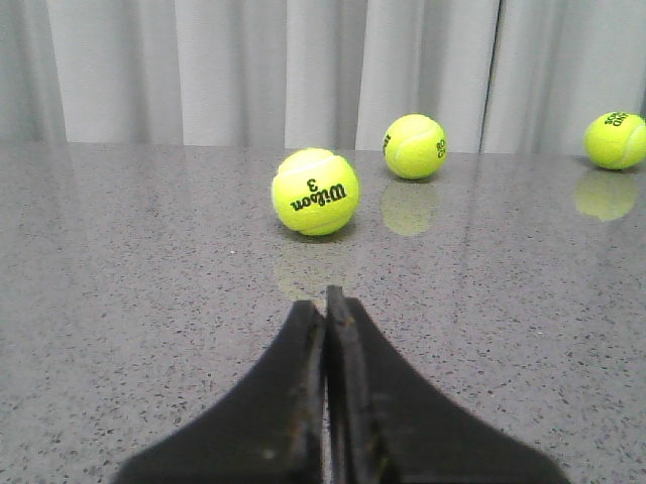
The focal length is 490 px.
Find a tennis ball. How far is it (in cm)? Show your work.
Pixel: (315, 193)
Opposite edges: (271, 192), (359, 192)
Span in the image = 359 - 271 = 88 px
True span ≈ 7.0 cm
Depth = focal length * true span / span in the image = 490 * 7.0 / 88 = 39.0 cm
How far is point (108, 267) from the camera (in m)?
0.356
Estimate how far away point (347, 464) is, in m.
0.081
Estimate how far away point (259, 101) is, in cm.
66.6
